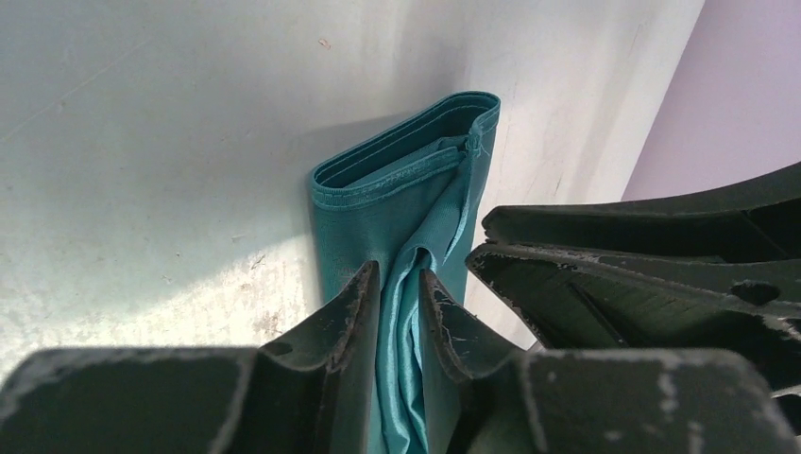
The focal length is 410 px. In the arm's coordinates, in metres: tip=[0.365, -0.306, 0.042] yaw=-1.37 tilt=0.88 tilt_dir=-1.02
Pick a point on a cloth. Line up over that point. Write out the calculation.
Cloth: at (399, 188)
Going straight down, the gripper lands at: (341, 243)
Error right in the image ≈ 0.010 m
Error up in the image ≈ 0.030 m
Image right, in the arm's axes = (cos(yaw), sin(yaw)) = (cos(-1.37), sin(-1.37)) = (0.199, -0.980)
Image up, in the arm's axes = (-sin(yaw), cos(yaw)) = (0.980, 0.199)
Move = error right * image right + error up * image up = 0.010 * (0.199, -0.980) + 0.030 * (0.980, 0.199) = (0.031, -0.004) m
New position = tip + move = (0.365, -0.306) + (0.031, -0.004) = (0.396, -0.310) m
Distance to move = sqrt(0.031^2 + (-0.004)^2) = 0.031 m
Lined up before moving (within 0.02 m)? 0.031 >= 0.02, so no
